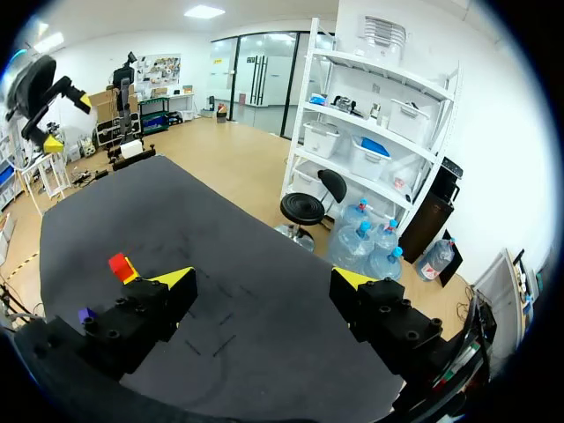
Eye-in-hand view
Q: need distance the surface at (365,106) to the surface at (256,108)
(in m)
A: ~2.72 m
Q: The surface at (256,108) is how far from the camera in m?
A: ~3.54 m
Q: Compute the depth of the surface at (222,139) in camera coordinates. (in m)
A: ~3.04 m
Q: So is the surface at (126,117) further from the camera than 4 m, would you say? Reply YES or NO.
A: NO
Q: Quick one: the surface at (365,106) or the surface at (207,100), which is farther out from the camera?
A: the surface at (207,100)
Q: Where along the depth axis is the surface at (254,73), counting from the camera in m?
A: ~3.07 m
